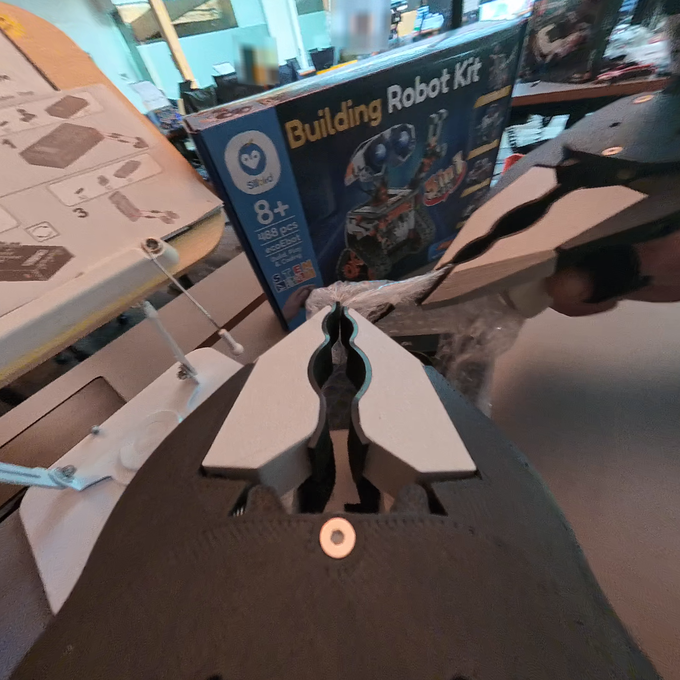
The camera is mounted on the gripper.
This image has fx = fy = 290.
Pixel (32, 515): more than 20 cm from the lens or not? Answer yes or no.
yes
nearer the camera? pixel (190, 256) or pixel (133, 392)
pixel (190, 256)
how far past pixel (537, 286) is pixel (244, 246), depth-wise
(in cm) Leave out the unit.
11.7
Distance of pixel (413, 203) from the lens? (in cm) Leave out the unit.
32.9
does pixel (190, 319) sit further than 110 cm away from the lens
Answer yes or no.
no
